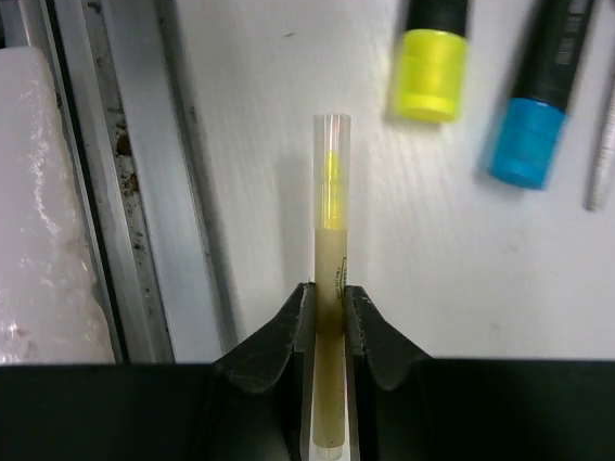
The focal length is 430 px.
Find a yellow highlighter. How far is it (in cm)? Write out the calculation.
Position in the image: (331, 127)
Edges: (326, 460), (332, 114)
Size in the image = √((332 − 326)² + (460 − 114)²) = 346 px
Real size ≈ 12.1 cm
Distance from the camera = focal length × real size ÷ size in the image = 430 × 12.1 ÷ 346 = 15.0 cm
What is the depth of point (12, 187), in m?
0.160
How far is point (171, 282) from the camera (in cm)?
17.6
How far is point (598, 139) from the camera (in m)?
0.195
